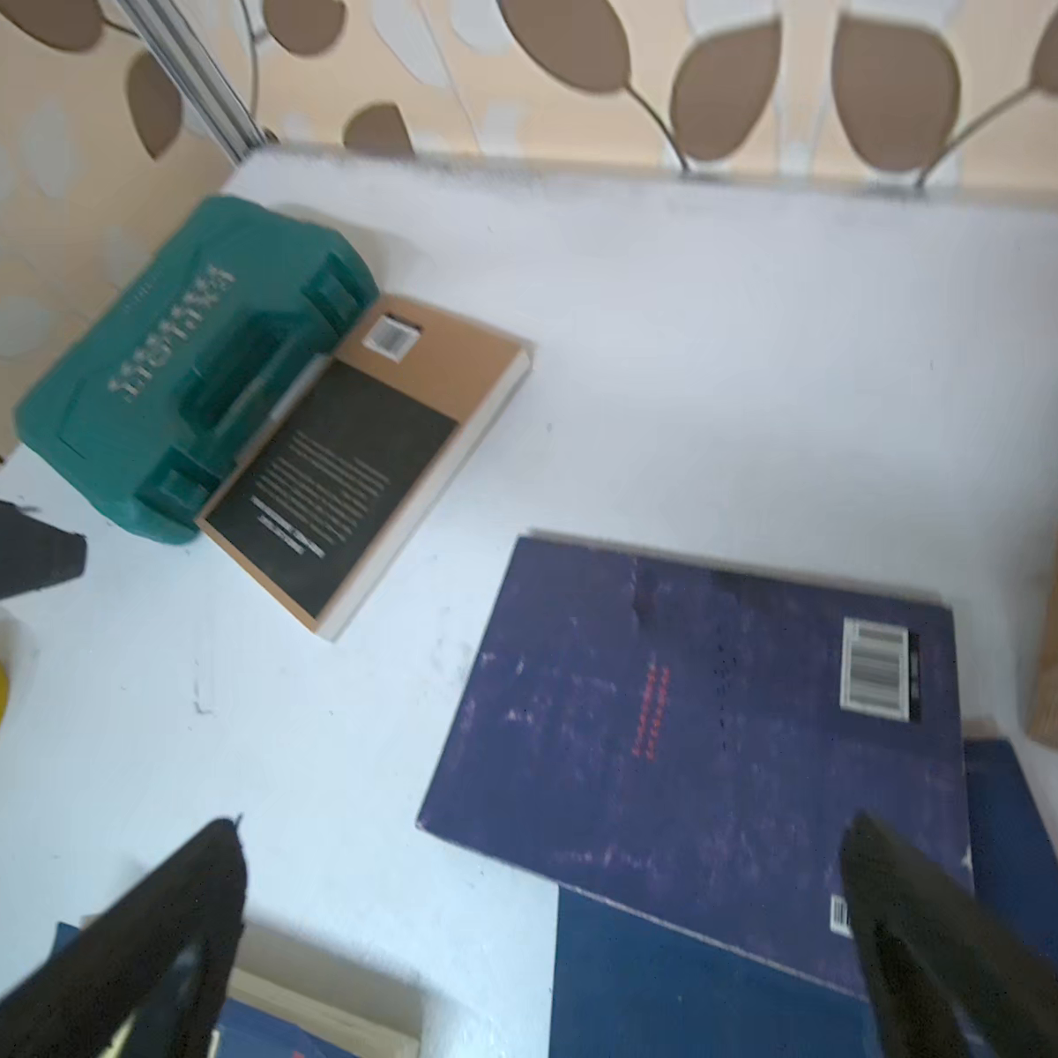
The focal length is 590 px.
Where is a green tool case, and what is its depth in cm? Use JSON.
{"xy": [160, 394], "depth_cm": 43.1}
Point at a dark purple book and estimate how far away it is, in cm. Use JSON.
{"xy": [689, 714], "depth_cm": 26.6}
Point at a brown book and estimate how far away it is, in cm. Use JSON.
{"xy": [318, 509], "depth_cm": 38.9}
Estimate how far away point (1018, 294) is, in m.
0.34
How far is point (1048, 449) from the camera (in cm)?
29.3
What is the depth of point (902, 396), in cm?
32.7
